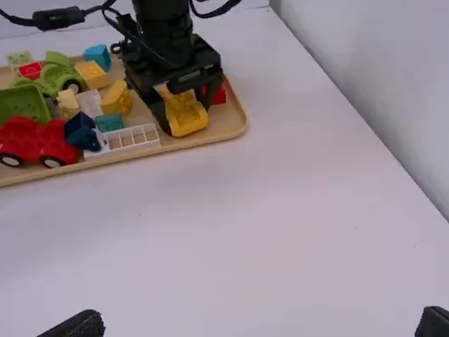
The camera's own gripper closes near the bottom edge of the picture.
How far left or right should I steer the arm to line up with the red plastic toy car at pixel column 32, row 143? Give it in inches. 11.0 inches left
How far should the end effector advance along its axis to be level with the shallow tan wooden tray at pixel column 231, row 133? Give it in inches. 15.4 inches
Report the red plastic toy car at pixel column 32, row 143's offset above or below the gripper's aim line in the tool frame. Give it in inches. 1.3 inches down
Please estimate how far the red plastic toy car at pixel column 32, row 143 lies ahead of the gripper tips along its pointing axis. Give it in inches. 12.6 inches
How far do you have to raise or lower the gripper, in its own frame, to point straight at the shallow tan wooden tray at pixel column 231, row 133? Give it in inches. 1.5 inches down
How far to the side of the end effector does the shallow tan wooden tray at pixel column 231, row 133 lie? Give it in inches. 1.7 inches left
